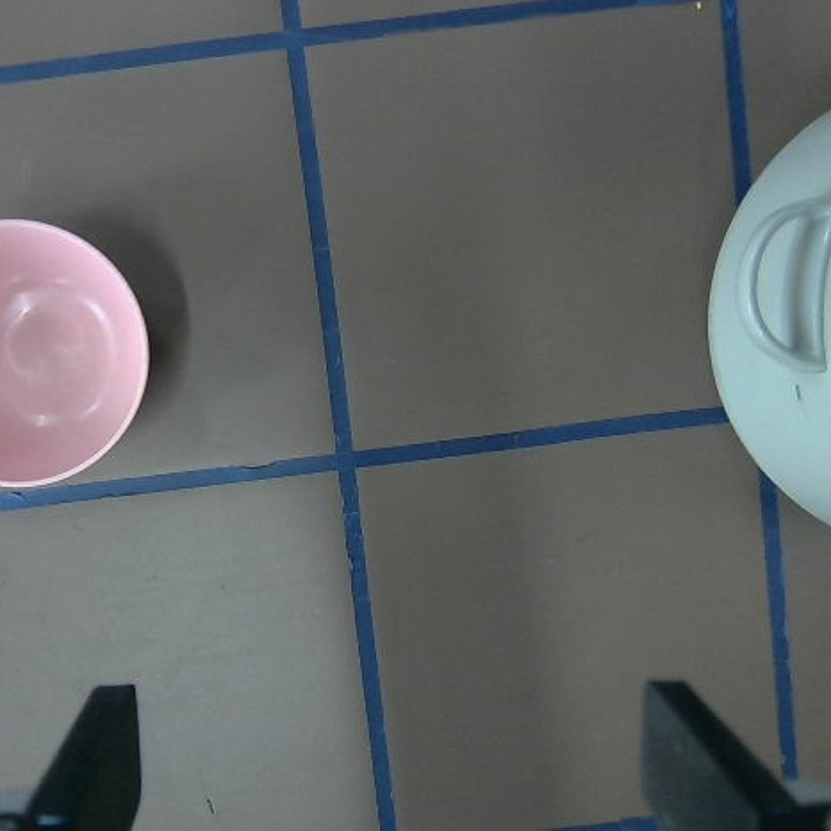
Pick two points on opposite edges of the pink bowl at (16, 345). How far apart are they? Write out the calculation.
Physical size ~ 13.4 cm
Opposite edges: (15, 220), (15, 485)
Apparent size = 485 - 220 = 265 px
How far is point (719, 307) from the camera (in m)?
0.441
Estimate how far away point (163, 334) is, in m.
0.469
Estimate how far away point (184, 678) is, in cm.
48.1
